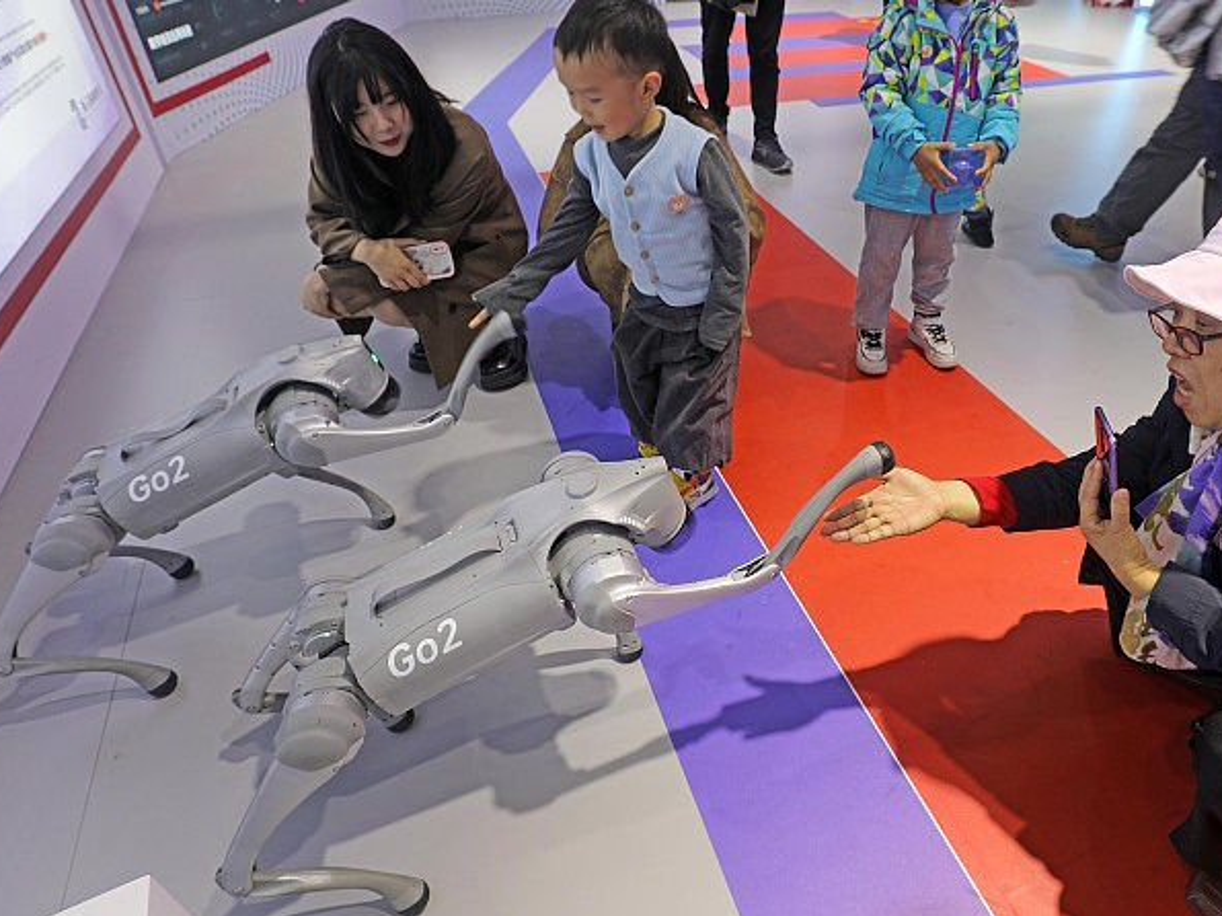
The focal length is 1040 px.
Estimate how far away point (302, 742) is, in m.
1.297
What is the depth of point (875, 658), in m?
1.782
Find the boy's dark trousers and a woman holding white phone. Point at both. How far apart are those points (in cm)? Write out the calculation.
Boy's dark trousers: at (676, 391), depth ≈ 197.0 cm
Woman holding white phone: at (405, 204), depth ≈ 225.6 cm
Gap in the image plane ≈ 74.2 cm
Depth gap = 225.6 - 197.0 = 28.6 cm
Total distance = √(gap in the image plane² + depth gap²) = √(74.2² + 28.6²) = 79.5 cm
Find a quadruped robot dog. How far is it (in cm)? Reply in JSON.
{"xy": [212, 471], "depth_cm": 165.6}
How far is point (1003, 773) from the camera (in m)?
1.597
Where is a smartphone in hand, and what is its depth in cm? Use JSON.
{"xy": [1105, 459], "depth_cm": 138.5}
